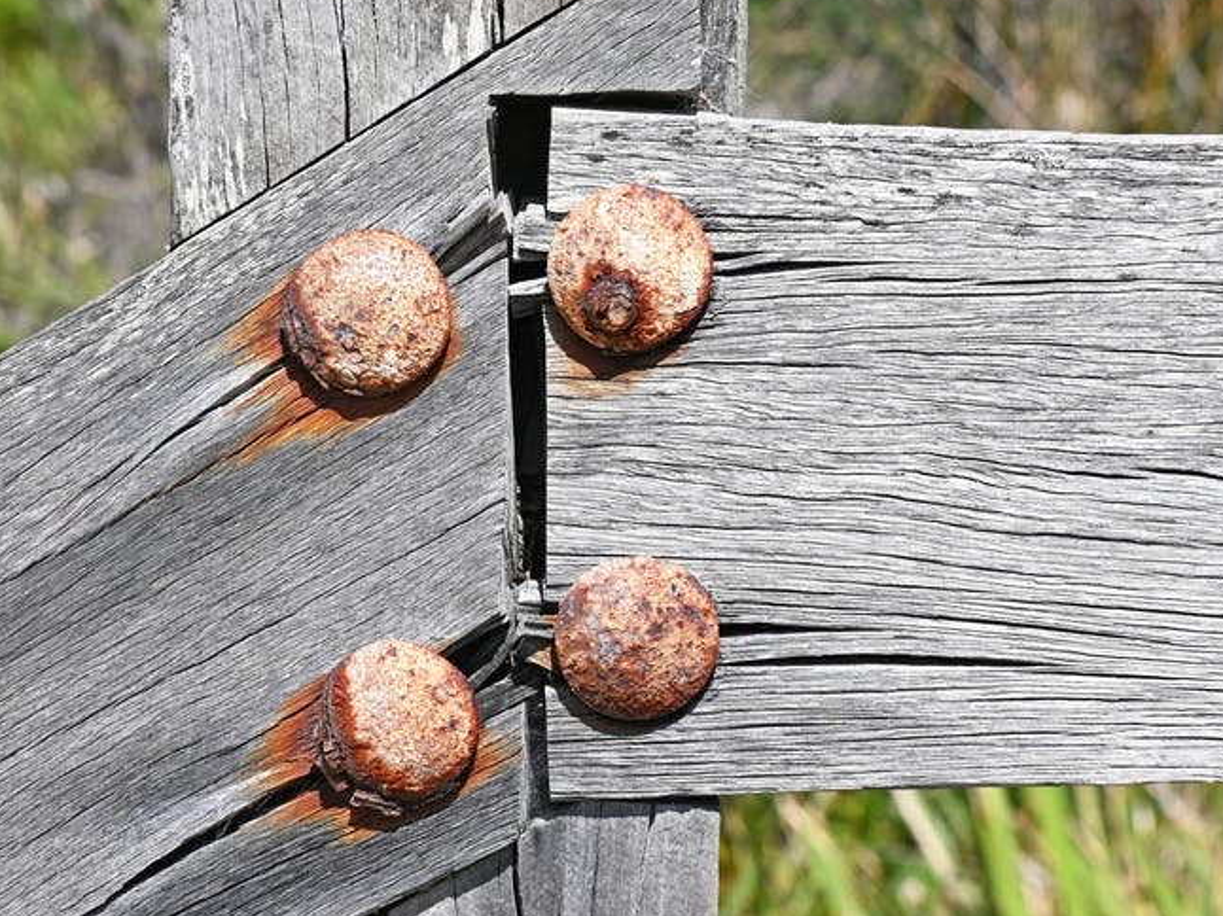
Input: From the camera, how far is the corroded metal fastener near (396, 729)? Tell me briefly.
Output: The range from the camera to the corroded metal fastener near (396, 729) is 45.1 cm.
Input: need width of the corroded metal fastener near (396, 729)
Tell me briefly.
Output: The span of the corroded metal fastener near (396, 729) from edge to edge is 2.9 cm.
